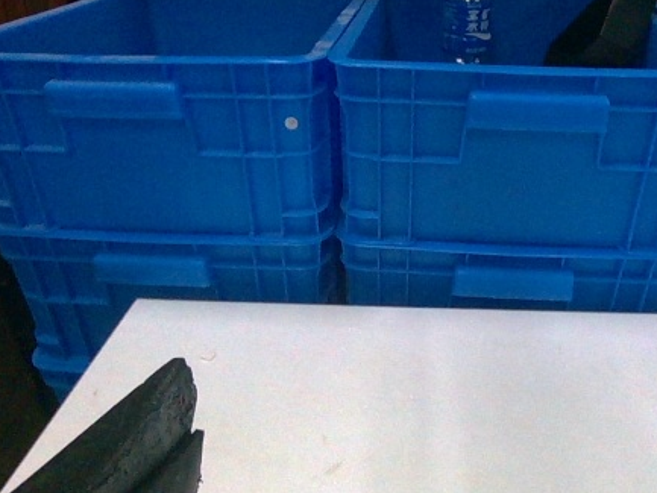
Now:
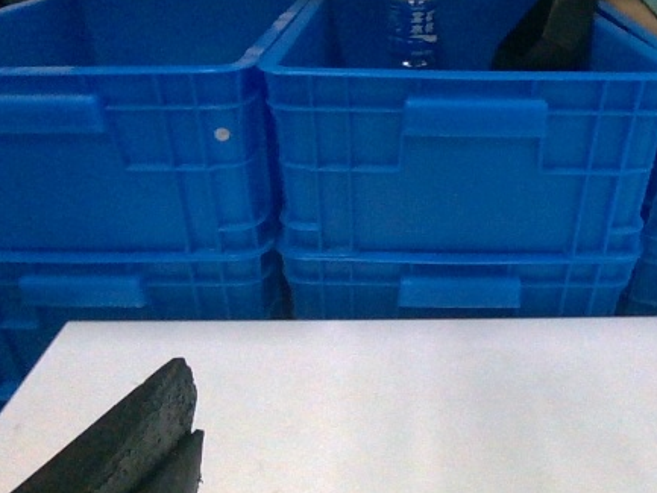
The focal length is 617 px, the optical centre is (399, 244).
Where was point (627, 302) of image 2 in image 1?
out of view
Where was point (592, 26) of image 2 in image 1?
[650, 25]
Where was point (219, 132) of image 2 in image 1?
[288, 121]
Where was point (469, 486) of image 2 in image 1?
[524, 468]
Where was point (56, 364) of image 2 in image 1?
[128, 338]
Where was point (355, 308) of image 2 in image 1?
[409, 296]
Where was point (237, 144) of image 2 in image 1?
[304, 133]
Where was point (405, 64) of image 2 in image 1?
[459, 61]
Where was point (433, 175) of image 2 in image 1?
[492, 167]
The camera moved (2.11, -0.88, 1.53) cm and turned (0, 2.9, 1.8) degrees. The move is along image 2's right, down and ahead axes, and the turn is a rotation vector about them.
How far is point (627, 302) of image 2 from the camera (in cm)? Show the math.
In image 1: out of view, so can't triangulate
Depth by eye ≈ 59.7 cm
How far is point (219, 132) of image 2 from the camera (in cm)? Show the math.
In image 1: (288, 121)
Lens distortion: small
Without the rotation = (288, 121) rotated by (0, -2.9, -1.8) degrees = (252, 124)
Disparity in x = 252 - 219 = 33 px
Pixels from centre = 252 - 399 = -147 px
Depth = (focal length * move right - pixels from centre * move ahead) / disparity = (617 * 2.11 - (-147) * 1.53) / 33 = (1301.87 - (-224.91)) / 33 = 1526.78 / 33 = 46.3 cm
